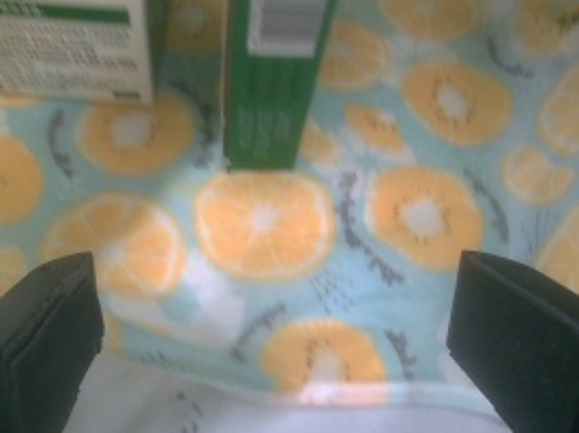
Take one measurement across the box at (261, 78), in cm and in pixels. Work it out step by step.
Real span ≈ 2.9 cm
Endpoints: (224, 76), (314, 82)
Apparent span = √((314 − 224)² + (82 − 76)²) = 90 px
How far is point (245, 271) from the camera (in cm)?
16.3
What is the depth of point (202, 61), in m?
0.204
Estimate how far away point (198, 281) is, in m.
0.160
